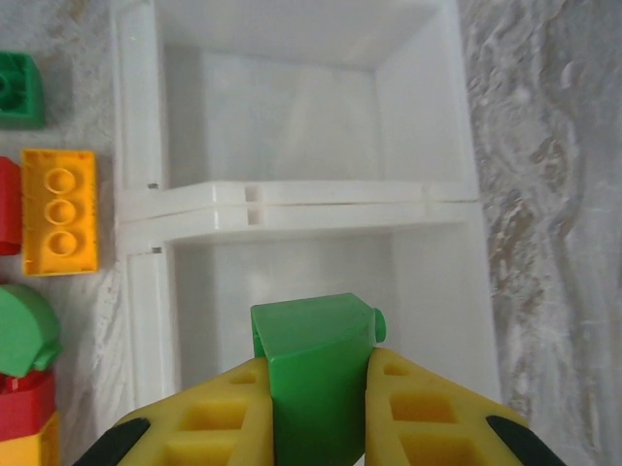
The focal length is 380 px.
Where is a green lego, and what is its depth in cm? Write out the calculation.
Position in the image: (22, 112)
Opposite edges: (22, 53), (22, 128)
Apparent span = 128 - 53 = 75 px
True span ≈ 3.5 cm
Depth = focal length · true span / apparent span = 380 · 3.5 / 75 = 17.7 cm
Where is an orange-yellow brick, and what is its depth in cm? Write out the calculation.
Position in the image: (59, 180)
Opposite edges: (58, 150), (60, 273)
Apparent span = √((60 - 58)² + (273 - 150)²) = 123 px
True span ≈ 6.3 cm
Depth = focal length · true span / apparent span = 380 · 6.3 / 123 = 19.5 cm
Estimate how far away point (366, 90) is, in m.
0.273
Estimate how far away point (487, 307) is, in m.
0.197
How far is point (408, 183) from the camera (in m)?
0.187
